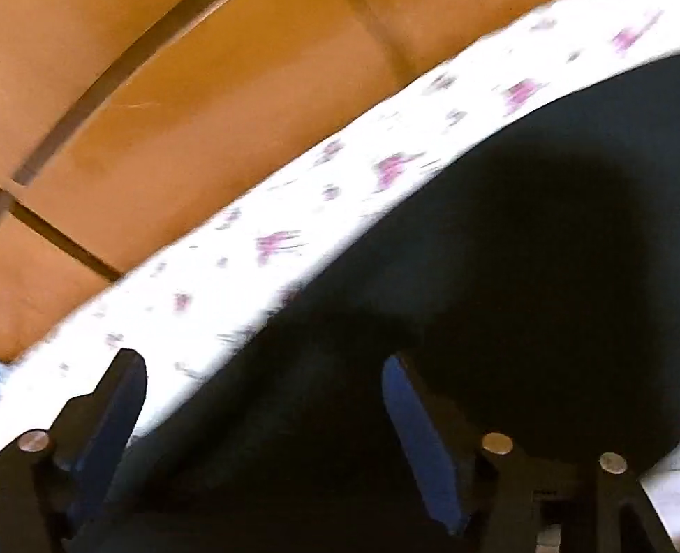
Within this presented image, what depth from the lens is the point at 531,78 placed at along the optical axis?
232 millimetres

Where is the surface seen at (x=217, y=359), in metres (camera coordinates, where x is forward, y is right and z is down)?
(0.266, -0.078, 0.055)

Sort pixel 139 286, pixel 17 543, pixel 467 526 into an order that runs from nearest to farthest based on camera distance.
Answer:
pixel 17 543
pixel 467 526
pixel 139 286

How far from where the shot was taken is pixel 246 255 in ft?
0.99

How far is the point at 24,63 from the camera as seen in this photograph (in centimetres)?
24.5

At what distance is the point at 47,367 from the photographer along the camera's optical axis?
1.305 feet

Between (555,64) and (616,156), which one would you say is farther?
(555,64)

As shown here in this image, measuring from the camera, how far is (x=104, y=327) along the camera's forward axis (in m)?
0.37

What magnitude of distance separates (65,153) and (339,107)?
25.2cm

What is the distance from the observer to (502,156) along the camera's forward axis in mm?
207

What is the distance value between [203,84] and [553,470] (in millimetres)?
334

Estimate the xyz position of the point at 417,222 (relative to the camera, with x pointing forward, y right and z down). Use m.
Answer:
(0.216, 0.040, -0.027)

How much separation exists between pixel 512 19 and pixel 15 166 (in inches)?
18.73

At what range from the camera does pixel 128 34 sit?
0.26 meters

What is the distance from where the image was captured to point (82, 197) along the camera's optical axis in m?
0.36

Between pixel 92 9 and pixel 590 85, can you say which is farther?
pixel 92 9

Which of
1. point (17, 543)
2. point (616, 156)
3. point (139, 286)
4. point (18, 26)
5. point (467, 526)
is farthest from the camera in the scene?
point (139, 286)

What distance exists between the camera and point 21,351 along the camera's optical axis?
20.74 inches

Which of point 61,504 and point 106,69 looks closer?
point 61,504

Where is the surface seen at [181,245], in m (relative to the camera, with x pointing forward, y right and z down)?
(0.362, -0.140, -0.027)

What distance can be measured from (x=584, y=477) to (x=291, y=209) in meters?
0.26

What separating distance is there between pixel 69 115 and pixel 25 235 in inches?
6.78

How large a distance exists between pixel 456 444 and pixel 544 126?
0.604ft
